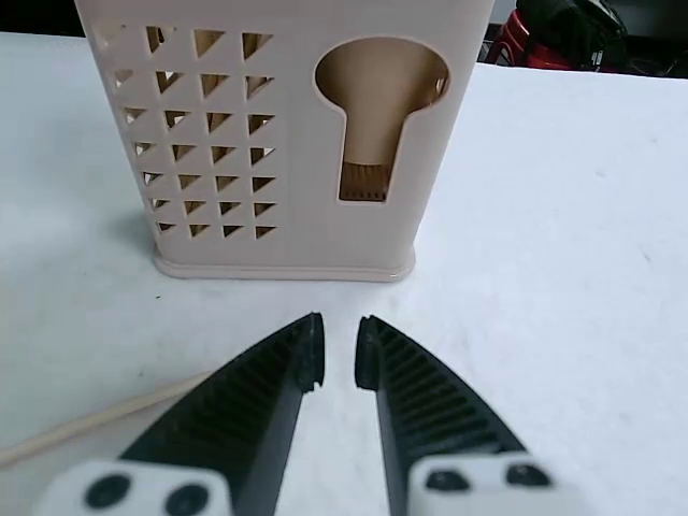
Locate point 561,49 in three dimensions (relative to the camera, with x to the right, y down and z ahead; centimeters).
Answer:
(51.0, -50.7, 118.4)

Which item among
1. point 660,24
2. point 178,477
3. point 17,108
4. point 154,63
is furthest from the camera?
point 660,24

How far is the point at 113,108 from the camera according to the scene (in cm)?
16.9

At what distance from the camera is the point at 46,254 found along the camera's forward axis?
25.4 cm

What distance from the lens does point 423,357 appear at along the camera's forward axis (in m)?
0.118

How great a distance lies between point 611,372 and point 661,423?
0.098 feet

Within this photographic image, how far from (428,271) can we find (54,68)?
32.3 cm

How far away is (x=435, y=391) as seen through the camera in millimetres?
103

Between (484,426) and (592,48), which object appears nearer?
(484,426)

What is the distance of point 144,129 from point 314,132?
6.1 centimetres

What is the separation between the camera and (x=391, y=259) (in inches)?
9.85

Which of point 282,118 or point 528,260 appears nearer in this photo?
point 282,118

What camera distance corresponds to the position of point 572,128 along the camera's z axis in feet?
1.258

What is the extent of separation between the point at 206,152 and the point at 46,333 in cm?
12.1

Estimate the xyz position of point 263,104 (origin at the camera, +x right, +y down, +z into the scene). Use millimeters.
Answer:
(-31, -54, 171)

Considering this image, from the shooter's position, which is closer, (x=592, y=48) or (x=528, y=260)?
(x=528, y=260)

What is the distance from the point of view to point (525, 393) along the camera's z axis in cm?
22.9

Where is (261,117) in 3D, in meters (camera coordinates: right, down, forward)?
(-0.033, -0.052, 0.180)

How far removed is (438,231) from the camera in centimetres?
29.5

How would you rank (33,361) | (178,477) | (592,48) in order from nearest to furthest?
(178,477) < (33,361) < (592,48)

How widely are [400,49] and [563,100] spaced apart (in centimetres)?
30.3

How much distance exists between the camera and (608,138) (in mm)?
379

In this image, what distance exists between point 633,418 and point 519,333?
0.062 m
